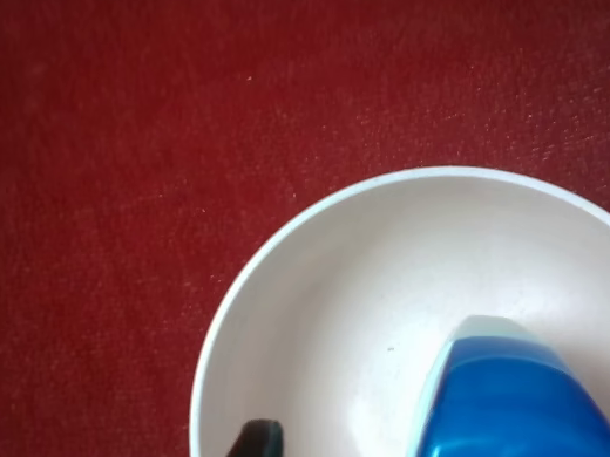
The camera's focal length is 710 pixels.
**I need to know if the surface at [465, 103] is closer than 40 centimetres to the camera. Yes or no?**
Yes

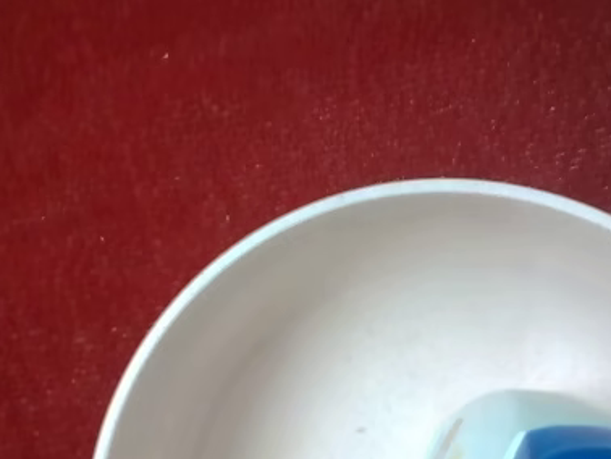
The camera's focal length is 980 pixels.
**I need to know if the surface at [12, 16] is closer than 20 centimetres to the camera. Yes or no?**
No

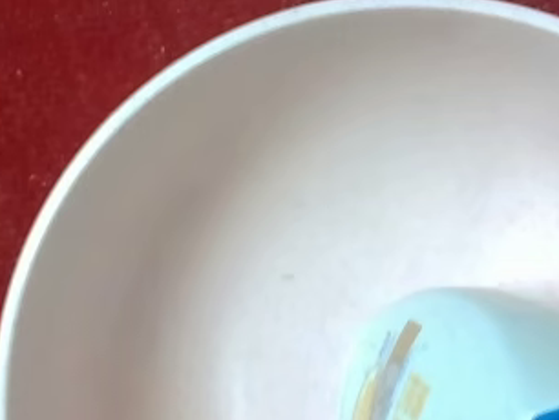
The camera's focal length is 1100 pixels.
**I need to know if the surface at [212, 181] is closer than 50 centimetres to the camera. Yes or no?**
Yes

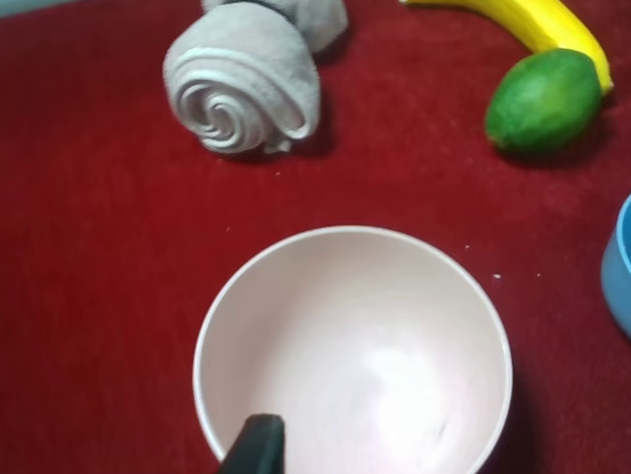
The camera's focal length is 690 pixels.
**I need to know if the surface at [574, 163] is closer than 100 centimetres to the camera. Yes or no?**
Yes

